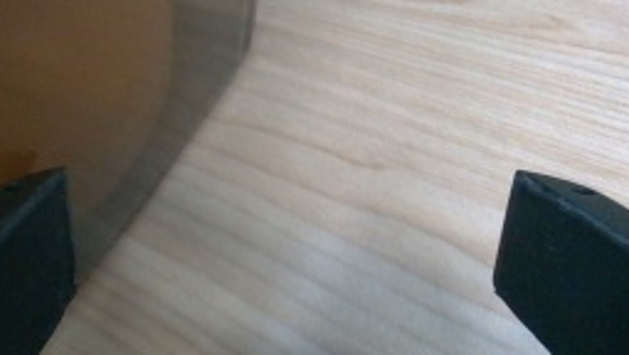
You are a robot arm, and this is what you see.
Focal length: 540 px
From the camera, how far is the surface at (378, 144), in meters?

0.171 meters

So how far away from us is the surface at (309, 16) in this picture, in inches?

8.1 inches

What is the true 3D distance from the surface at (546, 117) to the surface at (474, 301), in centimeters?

7.3 centimeters

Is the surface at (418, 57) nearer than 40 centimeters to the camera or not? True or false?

True

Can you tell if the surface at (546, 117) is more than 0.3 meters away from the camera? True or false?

False

